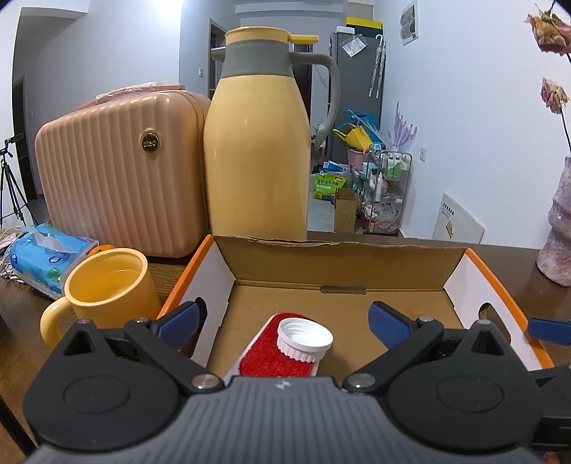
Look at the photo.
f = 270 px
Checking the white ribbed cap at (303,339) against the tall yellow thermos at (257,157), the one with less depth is the white ribbed cap.
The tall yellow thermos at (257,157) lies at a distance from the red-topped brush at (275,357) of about 8 inches.
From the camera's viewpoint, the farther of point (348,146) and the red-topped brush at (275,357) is point (348,146).
